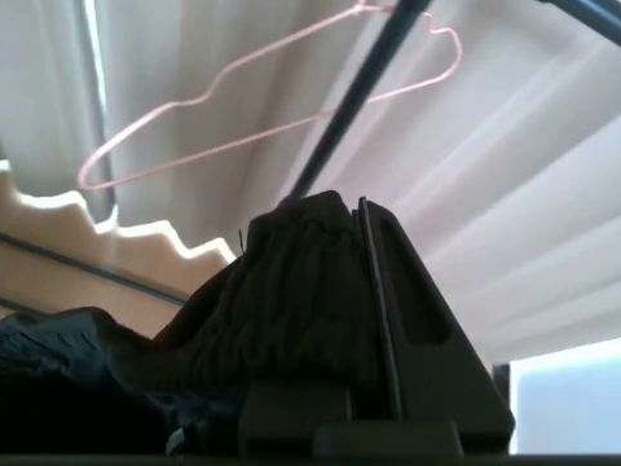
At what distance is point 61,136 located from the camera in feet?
3.404

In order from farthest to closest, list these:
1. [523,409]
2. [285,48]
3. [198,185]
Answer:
[523,409]
[198,185]
[285,48]

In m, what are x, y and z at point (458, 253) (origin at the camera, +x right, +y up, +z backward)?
(0.355, -0.047, -1.008)

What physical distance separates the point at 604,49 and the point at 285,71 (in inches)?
18.36

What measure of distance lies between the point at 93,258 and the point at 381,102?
960 millimetres

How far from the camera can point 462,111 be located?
674mm

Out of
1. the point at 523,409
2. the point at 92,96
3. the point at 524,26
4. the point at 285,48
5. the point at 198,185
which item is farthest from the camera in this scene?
the point at 523,409

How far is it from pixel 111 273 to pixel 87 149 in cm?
40.6

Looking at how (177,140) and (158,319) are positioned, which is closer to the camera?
(177,140)

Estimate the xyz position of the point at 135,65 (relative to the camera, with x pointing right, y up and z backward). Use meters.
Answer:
(-0.318, 0.305, -0.768)

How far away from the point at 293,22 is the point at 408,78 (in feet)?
0.657

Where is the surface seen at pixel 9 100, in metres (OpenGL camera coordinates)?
(-0.652, 0.288, -0.916)

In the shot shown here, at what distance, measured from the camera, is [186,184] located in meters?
1.092

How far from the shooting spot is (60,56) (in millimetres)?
790

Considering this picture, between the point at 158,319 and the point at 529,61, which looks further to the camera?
the point at 158,319

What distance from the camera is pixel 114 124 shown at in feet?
2.963

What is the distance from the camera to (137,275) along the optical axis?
4.151 ft

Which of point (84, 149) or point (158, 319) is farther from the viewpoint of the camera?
point (158, 319)

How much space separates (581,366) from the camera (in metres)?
1.220

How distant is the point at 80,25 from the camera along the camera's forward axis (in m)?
0.711

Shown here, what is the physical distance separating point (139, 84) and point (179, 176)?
0.981ft

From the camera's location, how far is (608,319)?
1.089 metres

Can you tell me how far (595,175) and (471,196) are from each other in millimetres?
212
